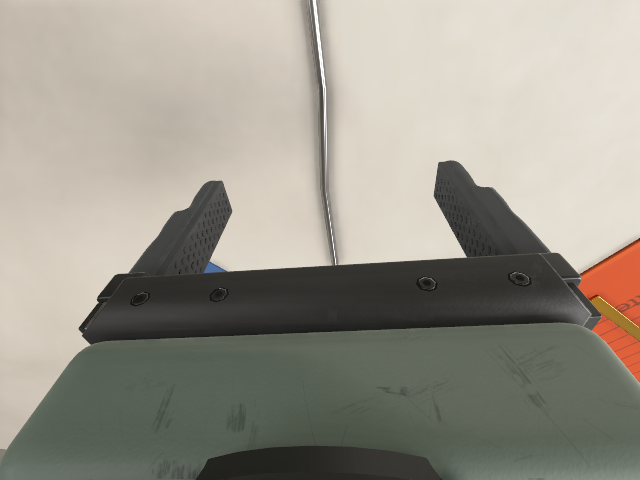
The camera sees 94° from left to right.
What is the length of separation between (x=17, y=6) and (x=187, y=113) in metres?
0.115

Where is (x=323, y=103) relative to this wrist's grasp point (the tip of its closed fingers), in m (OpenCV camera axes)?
(-0.002, -0.072, 0.060)

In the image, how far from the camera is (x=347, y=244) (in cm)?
31.1

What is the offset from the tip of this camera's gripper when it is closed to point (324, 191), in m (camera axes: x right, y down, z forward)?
(-0.001, -0.015, 0.104)

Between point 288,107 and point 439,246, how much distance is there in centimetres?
19.9

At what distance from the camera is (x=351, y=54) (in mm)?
208

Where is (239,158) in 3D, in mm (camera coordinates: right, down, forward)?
(-69, -70, 257)

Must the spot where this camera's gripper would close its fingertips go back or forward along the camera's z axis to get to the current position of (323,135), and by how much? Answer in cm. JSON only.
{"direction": "forward", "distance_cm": 7.4}

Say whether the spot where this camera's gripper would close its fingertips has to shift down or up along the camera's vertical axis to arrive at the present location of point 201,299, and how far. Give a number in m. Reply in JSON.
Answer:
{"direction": "down", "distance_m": 0.043}

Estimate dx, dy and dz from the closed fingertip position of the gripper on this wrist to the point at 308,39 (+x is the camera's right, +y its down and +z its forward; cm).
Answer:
(-1.2, -10.8, 4.2)

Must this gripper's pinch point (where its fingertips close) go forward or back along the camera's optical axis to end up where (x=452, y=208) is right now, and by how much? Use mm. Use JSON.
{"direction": "back", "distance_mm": 28}

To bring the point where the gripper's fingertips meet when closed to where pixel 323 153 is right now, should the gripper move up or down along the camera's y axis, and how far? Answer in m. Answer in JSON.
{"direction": "up", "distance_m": 0.042}

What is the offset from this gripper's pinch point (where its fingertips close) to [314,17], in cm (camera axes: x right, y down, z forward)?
(-0.8, -11.2, 2.9)

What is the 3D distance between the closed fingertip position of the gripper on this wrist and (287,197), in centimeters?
12.3

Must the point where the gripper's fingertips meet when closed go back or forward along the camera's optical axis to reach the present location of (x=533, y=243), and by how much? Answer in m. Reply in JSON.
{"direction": "back", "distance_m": 0.066}

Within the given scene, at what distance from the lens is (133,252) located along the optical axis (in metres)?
0.326

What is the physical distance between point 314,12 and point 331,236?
0.176 metres

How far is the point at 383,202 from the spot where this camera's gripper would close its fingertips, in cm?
13.0

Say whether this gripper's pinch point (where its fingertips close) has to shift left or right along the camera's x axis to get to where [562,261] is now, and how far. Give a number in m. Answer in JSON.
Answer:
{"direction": "right", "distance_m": 0.065}

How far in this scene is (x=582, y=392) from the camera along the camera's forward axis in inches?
1.90
